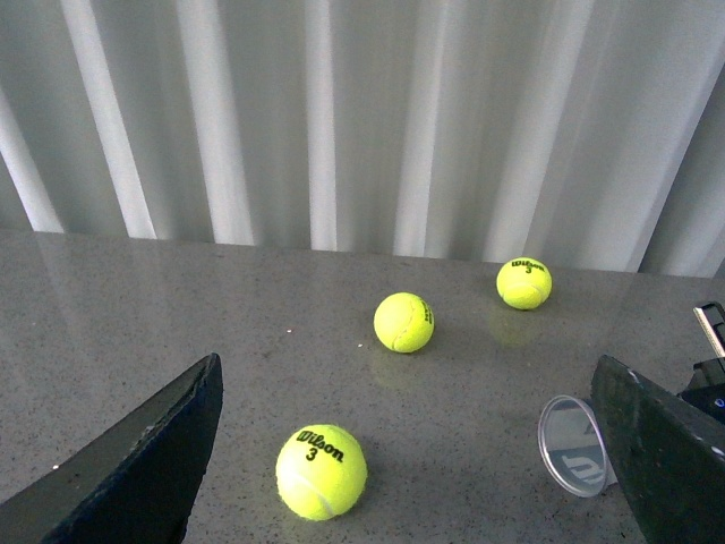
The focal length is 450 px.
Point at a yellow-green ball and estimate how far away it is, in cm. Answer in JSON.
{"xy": [321, 461], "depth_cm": 31.8}
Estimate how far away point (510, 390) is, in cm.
47.3
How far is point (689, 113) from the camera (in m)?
0.571
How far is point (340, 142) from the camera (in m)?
0.616
